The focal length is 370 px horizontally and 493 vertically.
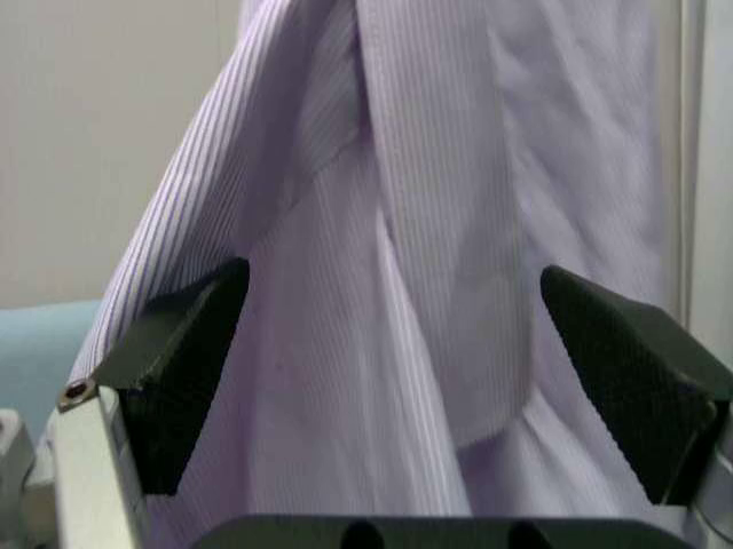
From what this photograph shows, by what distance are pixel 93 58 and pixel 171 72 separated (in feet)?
0.353

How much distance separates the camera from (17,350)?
1.498 feet

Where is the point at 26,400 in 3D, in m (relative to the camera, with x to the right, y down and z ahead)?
(-0.421, 0.116, 0.457)

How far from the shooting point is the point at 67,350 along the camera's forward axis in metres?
0.472

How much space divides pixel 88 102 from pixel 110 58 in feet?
0.200

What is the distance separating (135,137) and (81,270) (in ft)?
0.580

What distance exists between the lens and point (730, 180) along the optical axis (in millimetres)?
725

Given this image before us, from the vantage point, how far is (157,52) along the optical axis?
58.9 cm

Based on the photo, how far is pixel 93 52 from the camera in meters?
0.560

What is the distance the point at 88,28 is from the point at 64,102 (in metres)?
0.093

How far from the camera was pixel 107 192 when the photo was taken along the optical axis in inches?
22.65

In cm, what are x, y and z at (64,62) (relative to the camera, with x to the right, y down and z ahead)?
(-44.9, -24.2, 54.9)

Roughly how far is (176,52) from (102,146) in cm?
16.3

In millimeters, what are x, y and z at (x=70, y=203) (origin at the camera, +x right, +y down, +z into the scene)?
(-449, -85, 560)

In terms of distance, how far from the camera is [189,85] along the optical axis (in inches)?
23.91

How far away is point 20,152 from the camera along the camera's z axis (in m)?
0.536

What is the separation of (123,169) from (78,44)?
14.9cm

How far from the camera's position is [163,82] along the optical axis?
59.5 centimetres
